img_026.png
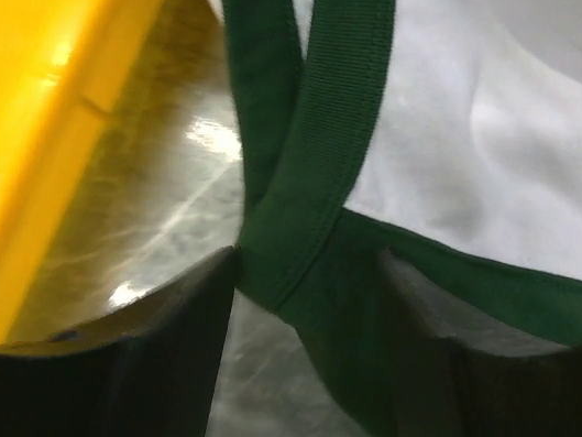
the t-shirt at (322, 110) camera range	12.1 cm
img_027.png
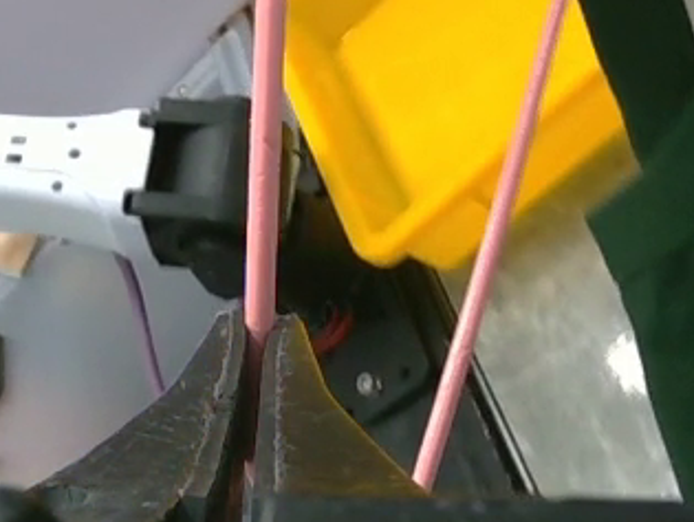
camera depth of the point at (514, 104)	48.1 cm
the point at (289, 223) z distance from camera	46.5 cm
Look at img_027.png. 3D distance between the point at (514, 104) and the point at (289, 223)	14.0 cm
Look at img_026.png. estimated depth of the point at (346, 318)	14.1 cm
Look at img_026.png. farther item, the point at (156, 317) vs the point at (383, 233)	the point at (383, 233)
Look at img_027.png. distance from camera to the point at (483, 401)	42.9 cm
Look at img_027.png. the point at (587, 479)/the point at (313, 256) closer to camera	the point at (587, 479)
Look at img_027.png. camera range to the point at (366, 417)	46.2 cm
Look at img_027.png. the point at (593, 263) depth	41.5 cm
